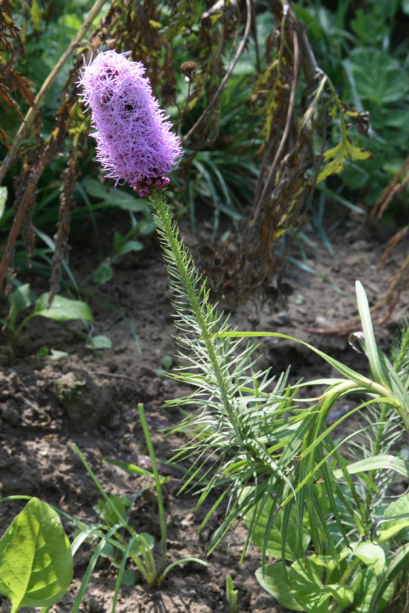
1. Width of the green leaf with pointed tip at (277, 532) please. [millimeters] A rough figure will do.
47 millimetres
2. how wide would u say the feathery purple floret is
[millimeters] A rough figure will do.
50 millimetres
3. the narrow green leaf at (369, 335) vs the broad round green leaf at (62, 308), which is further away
the broad round green leaf
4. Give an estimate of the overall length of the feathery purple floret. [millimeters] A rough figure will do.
100 millimetres
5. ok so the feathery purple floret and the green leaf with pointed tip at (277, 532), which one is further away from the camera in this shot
the green leaf with pointed tip
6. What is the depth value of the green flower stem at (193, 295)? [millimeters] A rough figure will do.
629 millimetres
